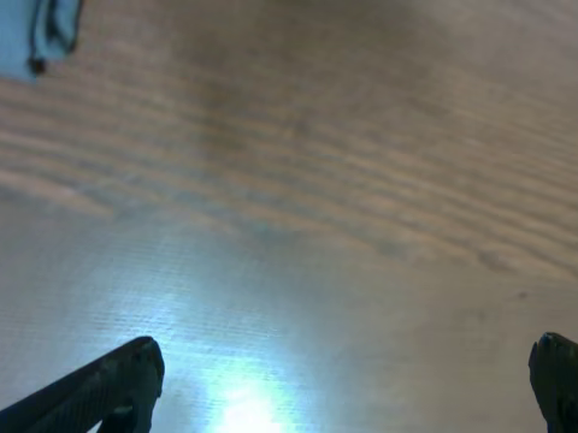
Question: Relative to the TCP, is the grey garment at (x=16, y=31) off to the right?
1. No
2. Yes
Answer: 1.

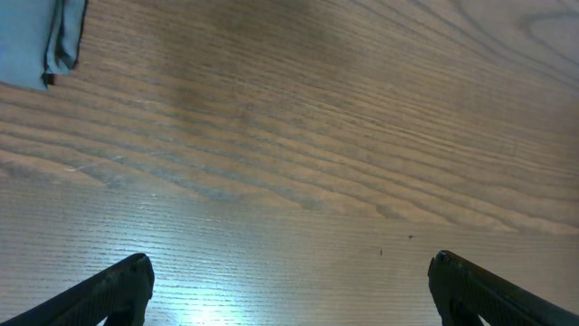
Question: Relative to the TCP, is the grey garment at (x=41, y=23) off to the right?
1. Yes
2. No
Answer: 2.

